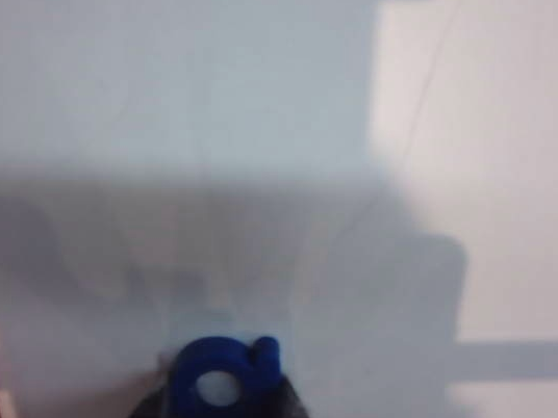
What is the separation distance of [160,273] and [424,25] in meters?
0.064

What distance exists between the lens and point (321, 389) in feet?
0.341

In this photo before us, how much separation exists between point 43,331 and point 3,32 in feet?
0.186

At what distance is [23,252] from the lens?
8.8 centimetres

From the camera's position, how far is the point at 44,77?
0.076 m

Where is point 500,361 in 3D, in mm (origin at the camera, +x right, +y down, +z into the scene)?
(47, 33, 103)

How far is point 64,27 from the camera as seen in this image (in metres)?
0.073

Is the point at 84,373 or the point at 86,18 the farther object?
the point at 84,373

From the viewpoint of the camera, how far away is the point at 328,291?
9.4cm

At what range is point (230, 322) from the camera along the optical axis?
96 mm

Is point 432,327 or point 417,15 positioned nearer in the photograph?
point 417,15

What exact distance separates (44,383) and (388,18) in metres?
0.098

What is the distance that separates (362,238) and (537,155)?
0.111 feet

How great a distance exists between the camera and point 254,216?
0.087m

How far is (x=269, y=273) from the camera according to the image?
9.2cm

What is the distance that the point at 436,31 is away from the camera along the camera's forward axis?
0.249ft

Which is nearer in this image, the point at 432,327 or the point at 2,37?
the point at 2,37

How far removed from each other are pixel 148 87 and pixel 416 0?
45mm

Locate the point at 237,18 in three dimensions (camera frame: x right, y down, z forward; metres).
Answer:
(-0.006, -0.030, 0.074)

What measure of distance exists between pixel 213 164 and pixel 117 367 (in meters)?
0.049

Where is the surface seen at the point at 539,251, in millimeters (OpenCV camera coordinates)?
(50, 8, 93)
